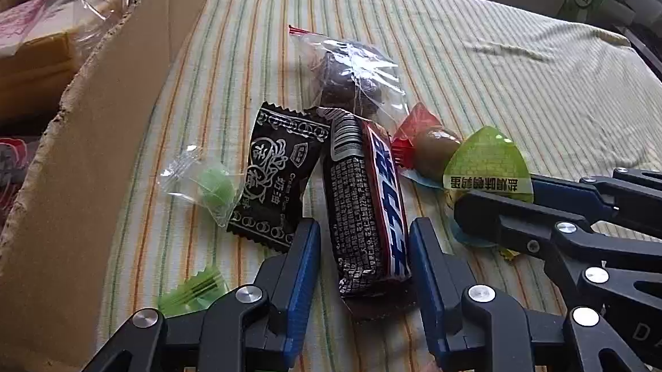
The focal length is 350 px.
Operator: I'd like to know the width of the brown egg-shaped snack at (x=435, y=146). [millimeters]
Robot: 19 millimetres
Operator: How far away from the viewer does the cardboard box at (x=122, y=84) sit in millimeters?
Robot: 97 millimetres
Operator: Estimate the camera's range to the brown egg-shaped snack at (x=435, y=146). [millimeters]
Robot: 157 millimetres
